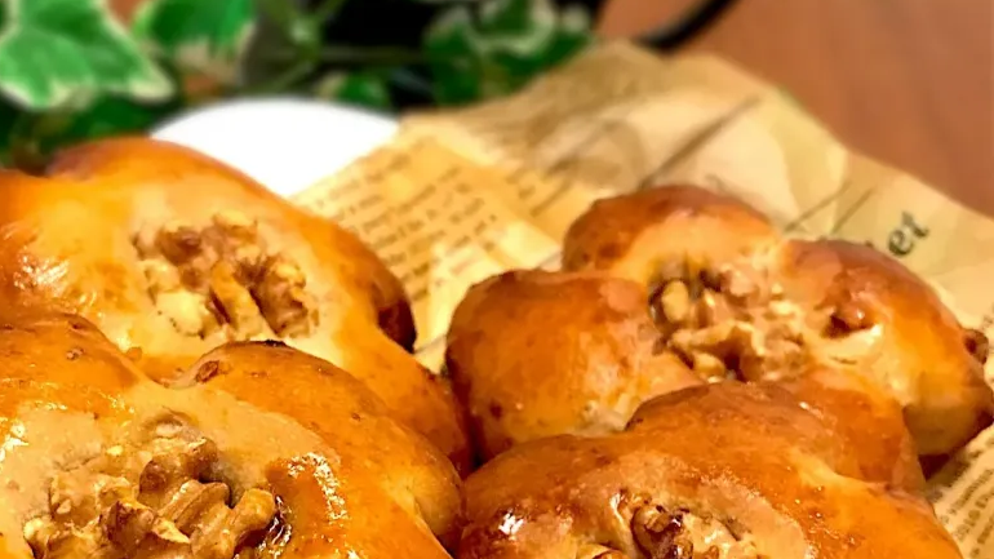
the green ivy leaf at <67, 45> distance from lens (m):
0.471
